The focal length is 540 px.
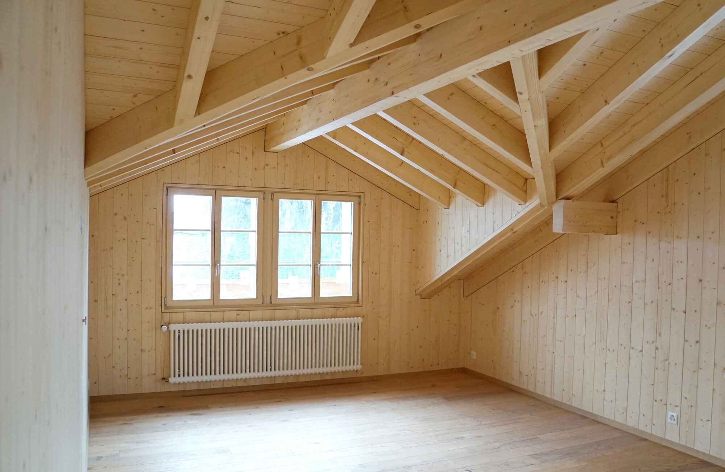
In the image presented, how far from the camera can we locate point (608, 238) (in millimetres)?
5137

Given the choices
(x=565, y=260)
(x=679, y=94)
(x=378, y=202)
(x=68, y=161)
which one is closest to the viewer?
(x=68, y=161)

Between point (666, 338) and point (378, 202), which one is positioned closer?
point (666, 338)

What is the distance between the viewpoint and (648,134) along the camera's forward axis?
12.9 feet

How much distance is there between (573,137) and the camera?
3.81 m

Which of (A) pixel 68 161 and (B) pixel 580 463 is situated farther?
(B) pixel 580 463

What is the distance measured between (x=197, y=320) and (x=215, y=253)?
742 mm

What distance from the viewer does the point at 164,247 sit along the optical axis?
574cm

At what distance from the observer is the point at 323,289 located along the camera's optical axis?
6.53 metres

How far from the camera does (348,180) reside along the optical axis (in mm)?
6555

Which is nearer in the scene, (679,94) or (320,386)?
(679,94)

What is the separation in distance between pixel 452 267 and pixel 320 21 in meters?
4.01

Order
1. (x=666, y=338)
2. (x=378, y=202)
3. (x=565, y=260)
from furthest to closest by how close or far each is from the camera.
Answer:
(x=378, y=202) > (x=565, y=260) > (x=666, y=338)

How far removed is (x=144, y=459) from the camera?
4.15m

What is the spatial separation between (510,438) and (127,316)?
12.9ft

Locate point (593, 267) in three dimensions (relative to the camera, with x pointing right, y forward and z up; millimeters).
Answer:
(2245, 5293, -305)

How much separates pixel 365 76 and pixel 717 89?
2.28m

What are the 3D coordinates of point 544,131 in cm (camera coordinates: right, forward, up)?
(122, 366, 70)

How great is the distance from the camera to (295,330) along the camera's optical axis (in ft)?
20.5

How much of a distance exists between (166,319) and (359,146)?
108 inches

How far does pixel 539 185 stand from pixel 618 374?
2.00 meters

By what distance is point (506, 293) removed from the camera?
6441 millimetres

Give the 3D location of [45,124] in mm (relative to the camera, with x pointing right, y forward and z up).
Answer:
(-620, 1065, 218)
